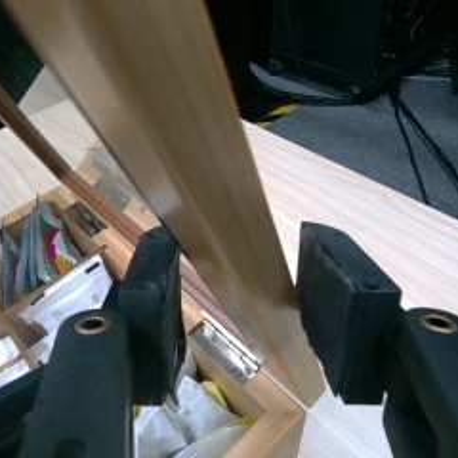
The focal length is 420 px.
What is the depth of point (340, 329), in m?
0.08
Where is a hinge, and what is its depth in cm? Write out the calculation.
Pixel: (228, 353)
Edges: (200, 324), (250, 374)
Apparent span = √((250 - 200)² + (374 - 324)²) = 71 px
True span ≈ 3.6 cm
Depth = focal length × true span / apparent span = 420 × 3.6 / 71 = 21.3 cm
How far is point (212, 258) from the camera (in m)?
0.08
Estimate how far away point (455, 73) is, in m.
1.42
